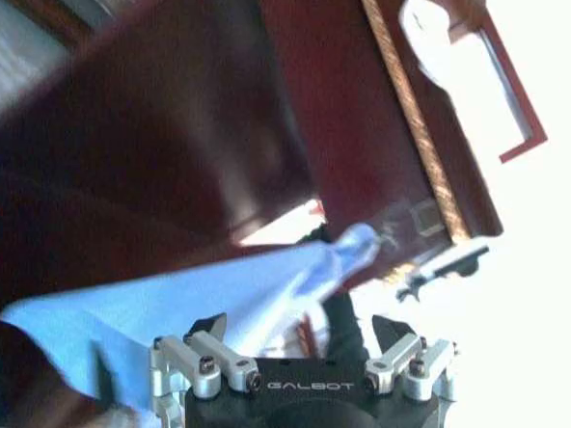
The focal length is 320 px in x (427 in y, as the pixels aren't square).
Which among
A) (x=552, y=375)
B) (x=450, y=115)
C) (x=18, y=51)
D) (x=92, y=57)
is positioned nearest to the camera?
(x=450, y=115)

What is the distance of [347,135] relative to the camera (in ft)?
1.27

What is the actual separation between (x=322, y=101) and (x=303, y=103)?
0.03 m

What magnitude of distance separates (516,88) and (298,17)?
7.783ft

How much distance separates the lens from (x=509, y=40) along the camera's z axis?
2.20 m

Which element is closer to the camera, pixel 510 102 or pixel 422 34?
pixel 422 34

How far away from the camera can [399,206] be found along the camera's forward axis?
1.167 ft

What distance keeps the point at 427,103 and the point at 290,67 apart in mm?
173

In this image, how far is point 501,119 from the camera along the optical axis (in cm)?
220.2

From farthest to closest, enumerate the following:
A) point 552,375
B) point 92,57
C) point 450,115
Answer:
1. point 552,375
2. point 92,57
3. point 450,115

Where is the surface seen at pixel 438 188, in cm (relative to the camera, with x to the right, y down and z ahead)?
(16.8, -2.1, 34.3)

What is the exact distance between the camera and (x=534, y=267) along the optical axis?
77.06 inches

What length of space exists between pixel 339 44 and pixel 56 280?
66.0 cm

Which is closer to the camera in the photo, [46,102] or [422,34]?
[422,34]

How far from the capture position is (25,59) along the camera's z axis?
0.84 meters

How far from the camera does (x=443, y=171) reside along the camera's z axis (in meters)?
0.34

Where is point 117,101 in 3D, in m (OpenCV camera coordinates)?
(-0.296, -0.148, 0.550)

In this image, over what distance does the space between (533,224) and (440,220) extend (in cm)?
219.3

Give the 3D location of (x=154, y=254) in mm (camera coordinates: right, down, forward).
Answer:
(-417, 95, 995)

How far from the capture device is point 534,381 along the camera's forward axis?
1.87m

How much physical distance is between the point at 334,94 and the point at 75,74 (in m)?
0.43

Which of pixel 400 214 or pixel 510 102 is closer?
pixel 400 214

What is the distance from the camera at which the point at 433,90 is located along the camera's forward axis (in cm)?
35.2
